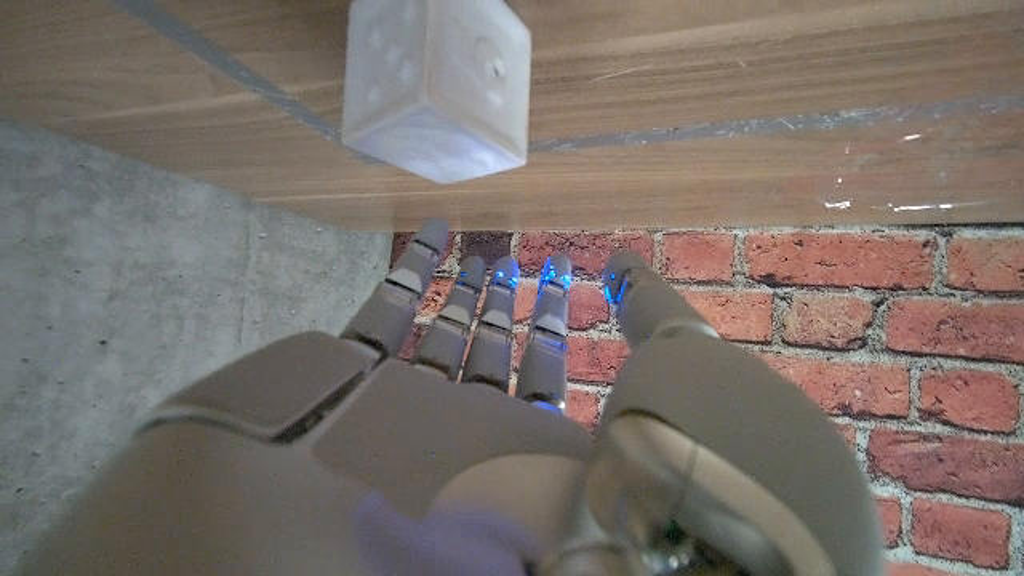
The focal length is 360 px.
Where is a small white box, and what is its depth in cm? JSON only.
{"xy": [436, 84], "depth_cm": 11.2}
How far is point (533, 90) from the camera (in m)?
0.190
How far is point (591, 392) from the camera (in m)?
0.494
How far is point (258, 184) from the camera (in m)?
0.373
